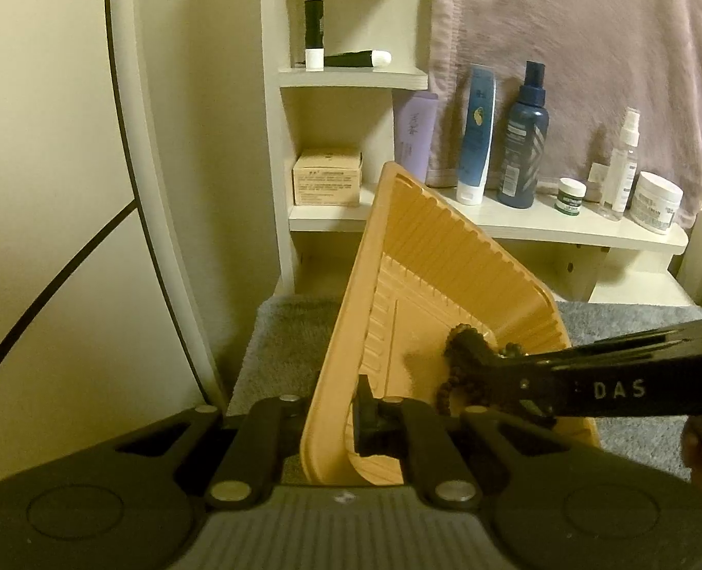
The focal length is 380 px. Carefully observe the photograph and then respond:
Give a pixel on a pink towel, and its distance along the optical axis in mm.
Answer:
[586,55], 292 mm

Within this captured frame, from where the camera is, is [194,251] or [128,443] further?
[194,251]

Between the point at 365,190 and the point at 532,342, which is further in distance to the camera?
the point at 365,190

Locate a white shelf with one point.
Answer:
(534, 225)

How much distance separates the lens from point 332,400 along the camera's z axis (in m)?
0.110

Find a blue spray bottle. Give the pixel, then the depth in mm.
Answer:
(524, 153), 332 mm

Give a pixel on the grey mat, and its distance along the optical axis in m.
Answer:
[277, 343], 0.334 m

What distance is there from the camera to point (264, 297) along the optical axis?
1.718ft

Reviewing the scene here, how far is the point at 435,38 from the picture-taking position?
0.303m

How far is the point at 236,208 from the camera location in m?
0.441

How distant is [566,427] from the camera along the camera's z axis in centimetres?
22.5

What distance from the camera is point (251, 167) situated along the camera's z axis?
1.349ft

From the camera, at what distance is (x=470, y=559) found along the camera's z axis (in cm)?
4.1

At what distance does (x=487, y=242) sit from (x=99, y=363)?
38.5 centimetres

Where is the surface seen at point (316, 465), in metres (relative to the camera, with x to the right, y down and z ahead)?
(-0.009, 0.046, 0.088)

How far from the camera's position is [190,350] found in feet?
1.696

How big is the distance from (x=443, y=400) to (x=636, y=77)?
41.5 cm

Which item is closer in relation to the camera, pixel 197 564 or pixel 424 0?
pixel 197 564

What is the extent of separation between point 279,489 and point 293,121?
13.18 inches

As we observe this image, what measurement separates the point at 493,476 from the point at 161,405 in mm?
477

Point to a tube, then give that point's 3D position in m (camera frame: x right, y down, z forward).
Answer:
(475, 138), at (0.120, -0.142, 0.333)

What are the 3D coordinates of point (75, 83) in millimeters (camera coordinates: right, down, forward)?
(-242, -180, 233)

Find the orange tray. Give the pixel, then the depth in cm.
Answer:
(436,281), 33.3 cm
